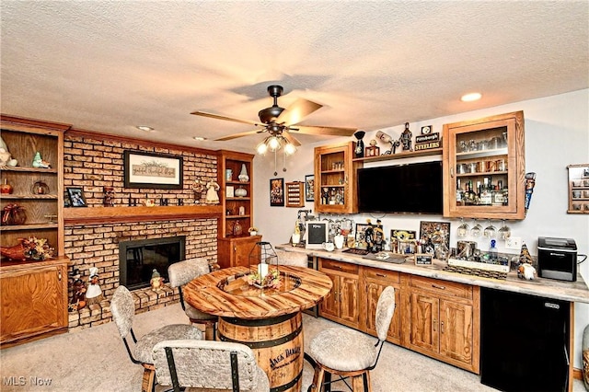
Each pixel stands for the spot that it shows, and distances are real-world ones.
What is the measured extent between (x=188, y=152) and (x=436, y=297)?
434cm

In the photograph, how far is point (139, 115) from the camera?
119 inches

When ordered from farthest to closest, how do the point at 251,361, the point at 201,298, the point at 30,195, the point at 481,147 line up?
the point at 30,195 → the point at 481,147 → the point at 201,298 → the point at 251,361

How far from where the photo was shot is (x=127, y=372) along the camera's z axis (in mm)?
2537

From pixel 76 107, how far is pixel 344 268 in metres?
3.36

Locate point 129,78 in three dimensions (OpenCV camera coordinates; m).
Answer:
(-1.26, -0.89, 2.08)

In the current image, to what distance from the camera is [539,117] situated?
2570mm

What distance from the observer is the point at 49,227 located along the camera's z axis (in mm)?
3445

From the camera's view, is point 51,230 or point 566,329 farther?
point 51,230

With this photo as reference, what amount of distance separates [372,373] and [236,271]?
1.57m

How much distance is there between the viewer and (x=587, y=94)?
236 centimetres

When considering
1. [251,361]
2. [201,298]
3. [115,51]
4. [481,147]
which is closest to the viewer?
[251,361]

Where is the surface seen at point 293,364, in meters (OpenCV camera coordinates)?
(-0.01, 1.23, 2.00)

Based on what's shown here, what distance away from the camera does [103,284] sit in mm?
3916

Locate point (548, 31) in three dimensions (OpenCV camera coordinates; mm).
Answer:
(1397, -905, 1511)

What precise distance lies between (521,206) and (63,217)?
505 cm

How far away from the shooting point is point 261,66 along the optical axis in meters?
1.87

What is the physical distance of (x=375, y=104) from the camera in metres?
2.71

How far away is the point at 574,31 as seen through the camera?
1.51 meters

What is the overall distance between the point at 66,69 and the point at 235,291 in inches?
79.9

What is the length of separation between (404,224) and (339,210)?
87 centimetres

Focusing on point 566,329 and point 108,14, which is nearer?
point 108,14

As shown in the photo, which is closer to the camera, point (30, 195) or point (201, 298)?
point (201, 298)
